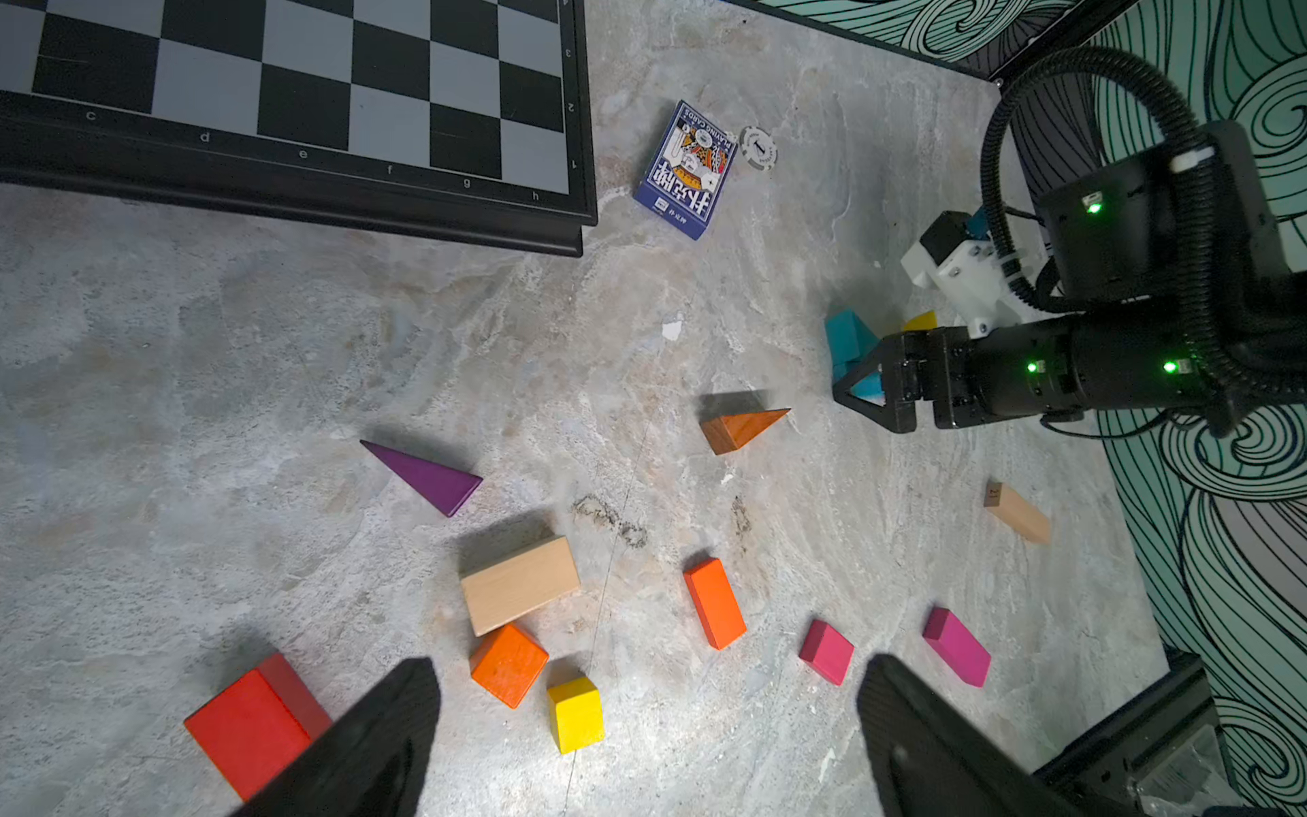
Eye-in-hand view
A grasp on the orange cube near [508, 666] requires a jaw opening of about 3.4 cm.
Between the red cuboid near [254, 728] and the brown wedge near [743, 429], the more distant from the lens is the brown wedge.
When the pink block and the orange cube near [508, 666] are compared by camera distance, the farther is the pink block.
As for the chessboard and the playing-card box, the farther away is the playing-card box.
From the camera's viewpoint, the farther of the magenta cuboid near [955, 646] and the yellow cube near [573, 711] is the magenta cuboid.
